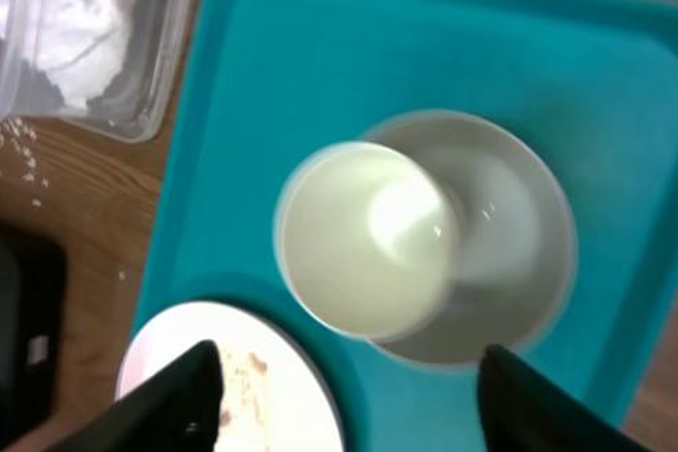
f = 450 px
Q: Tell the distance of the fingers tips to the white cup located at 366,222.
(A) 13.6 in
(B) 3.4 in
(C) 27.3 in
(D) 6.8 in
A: (B) 3.4 in
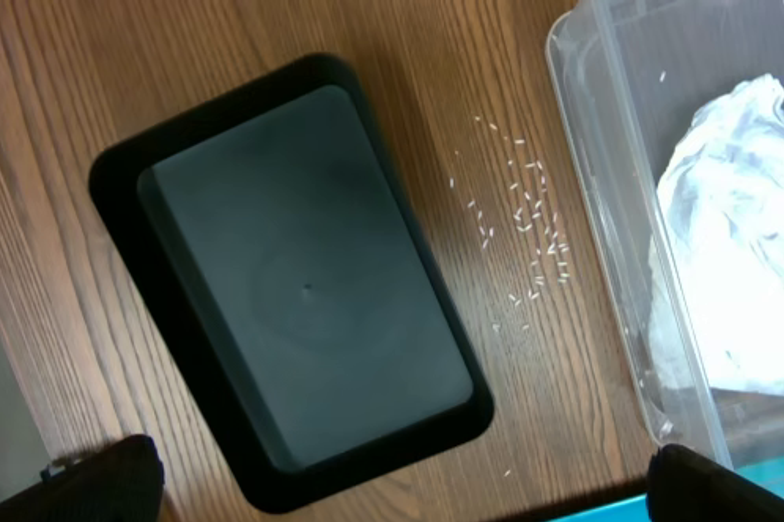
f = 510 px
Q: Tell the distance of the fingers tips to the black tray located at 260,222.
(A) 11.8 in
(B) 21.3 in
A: (A) 11.8 in
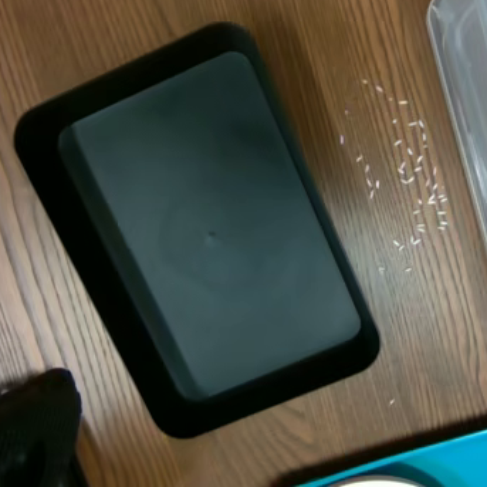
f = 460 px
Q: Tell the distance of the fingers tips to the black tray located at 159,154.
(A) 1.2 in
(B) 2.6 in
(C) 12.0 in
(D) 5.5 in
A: (C) 12.0 in
